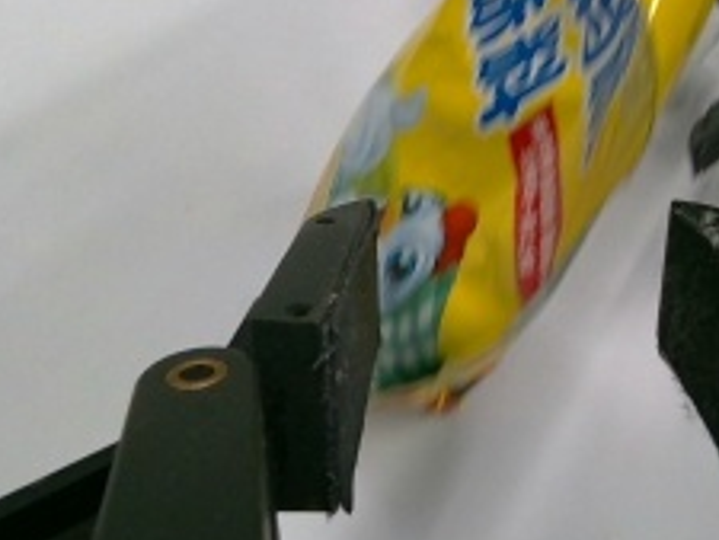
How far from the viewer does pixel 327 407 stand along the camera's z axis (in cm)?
7.8

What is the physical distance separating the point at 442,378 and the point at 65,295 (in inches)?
4.71

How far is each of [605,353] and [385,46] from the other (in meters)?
0.159

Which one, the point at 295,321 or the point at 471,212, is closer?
the point at 295,321

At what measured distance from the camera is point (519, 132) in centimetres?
15.8

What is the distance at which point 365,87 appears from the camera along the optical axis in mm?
284

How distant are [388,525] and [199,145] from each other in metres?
0.144

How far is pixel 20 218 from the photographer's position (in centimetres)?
22.8

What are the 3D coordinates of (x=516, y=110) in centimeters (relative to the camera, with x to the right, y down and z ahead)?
(3.7, -3.8, 15.9)

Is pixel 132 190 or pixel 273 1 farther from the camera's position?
pixel 273 1

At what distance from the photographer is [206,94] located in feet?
0.871

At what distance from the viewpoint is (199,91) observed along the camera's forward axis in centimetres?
26.6

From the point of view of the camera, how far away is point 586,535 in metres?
0.213

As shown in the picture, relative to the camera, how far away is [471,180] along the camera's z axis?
161mm

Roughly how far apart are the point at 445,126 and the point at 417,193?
18 mm

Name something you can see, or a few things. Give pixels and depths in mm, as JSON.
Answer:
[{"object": "yellow snack pouch", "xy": [528, 116], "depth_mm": 158}]

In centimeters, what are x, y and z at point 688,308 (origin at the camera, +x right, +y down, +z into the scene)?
(4.6, 0.5, 9.2)

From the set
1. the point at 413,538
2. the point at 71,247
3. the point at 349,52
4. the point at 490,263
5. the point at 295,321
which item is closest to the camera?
the point at 295,321
